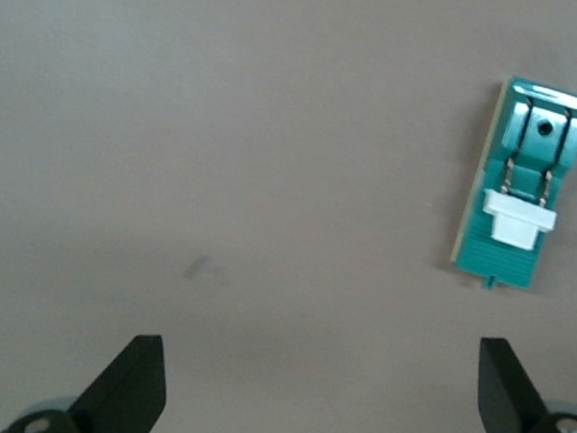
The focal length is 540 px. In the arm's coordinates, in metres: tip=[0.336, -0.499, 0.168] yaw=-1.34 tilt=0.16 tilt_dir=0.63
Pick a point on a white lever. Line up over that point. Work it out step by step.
White lever: at (518, 222)
Spot straight below the gripper: (357, 278)
Error right in the image ≈ 0.092 m
Error up in the image ≈ 0.036 m
Image right, in the arm's axes = (cos(yaw), sin(yaw)) = (cos(-1.34), sin(-1.34)) = (0.229, -0.973)
Image up, in the arm's axes = (-sin(yaw), cos(yaw)) = (0.973, 0.229)
Move = error right × image right + error up × image up = 0.092 × (0.229, -0.973) + 0.036 × (0.973, 0.229) = (0.056, -0.081) m
Goal = tip + move = (0.336, -0.499) + (0.056, -0.081) = (0.392, -0.580) m
Length of the move = √(0.056² + (-0.081)²) = 0.098 m
Lined up to begin with (within 0.02 m)? 0.098 ≥ 0.02, so no
